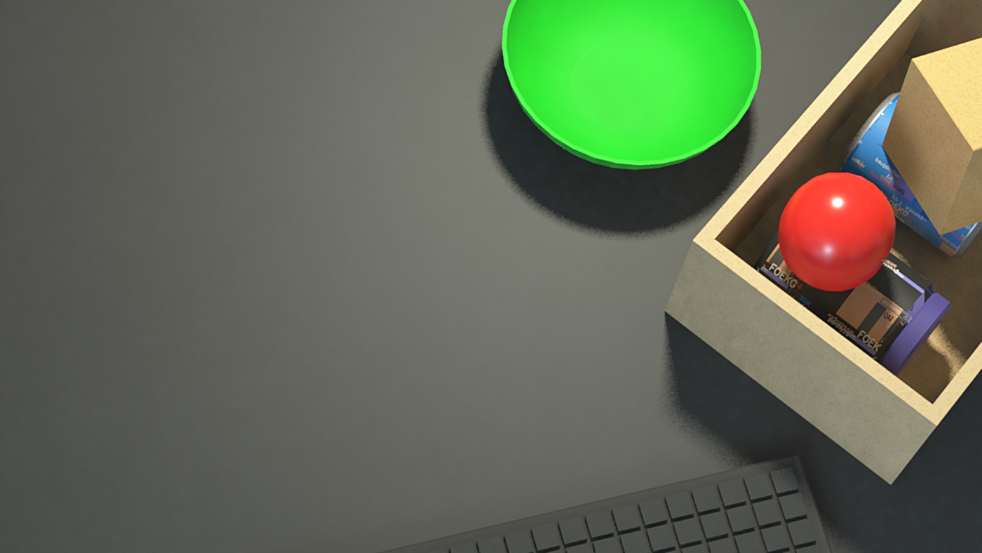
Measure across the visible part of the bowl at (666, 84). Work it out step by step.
True span ≈ 17.8 cm
Edges: (510, 84), (757, 84)
Span in pixels = 757 - 510 = 247 px
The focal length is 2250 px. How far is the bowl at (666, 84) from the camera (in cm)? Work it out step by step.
Depth = focal length * true span / span in pixels = 2250 * 17.8 / 247 = 162.1 cm
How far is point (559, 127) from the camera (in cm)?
164.2
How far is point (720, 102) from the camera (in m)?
1.652
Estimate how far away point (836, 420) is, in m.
1.550
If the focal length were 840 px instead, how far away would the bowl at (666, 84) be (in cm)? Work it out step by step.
Depth = focal length * true span / span in pixels = 840 * 17.8 / 247 = 60.5 cm
